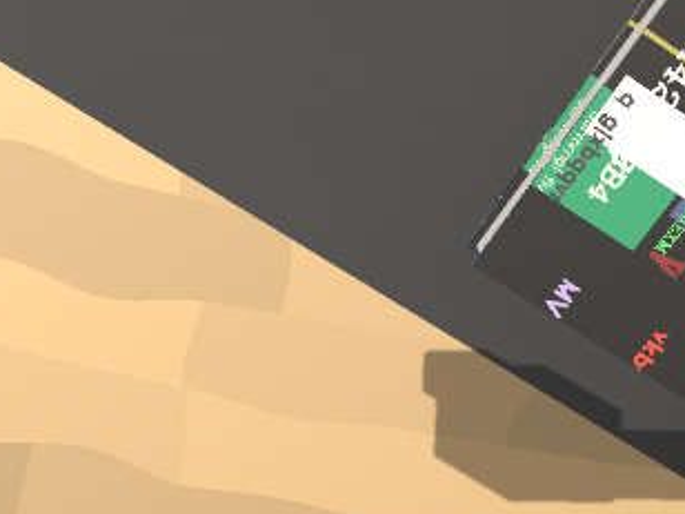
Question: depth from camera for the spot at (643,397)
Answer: 10.4 inches, roughly.

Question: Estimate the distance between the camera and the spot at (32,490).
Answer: Its depth is about 10.8 inches.

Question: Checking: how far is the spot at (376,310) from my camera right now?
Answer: About 10.1 inches.

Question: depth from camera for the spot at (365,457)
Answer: Roughly 10.7 inches from the viewpoint.

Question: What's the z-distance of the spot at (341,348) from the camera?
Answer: That's 10.3 inches.

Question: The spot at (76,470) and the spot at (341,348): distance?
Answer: Estimated: 2.9 inches.

